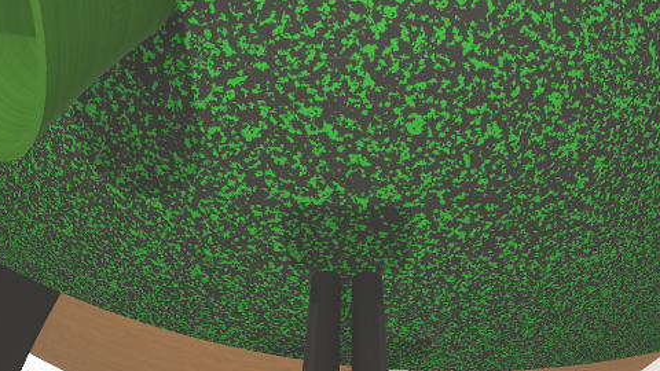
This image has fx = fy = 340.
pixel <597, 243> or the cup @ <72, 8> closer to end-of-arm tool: cup @ <72, 8>
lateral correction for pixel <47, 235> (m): 0.269 to the left
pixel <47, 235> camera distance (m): 0.226
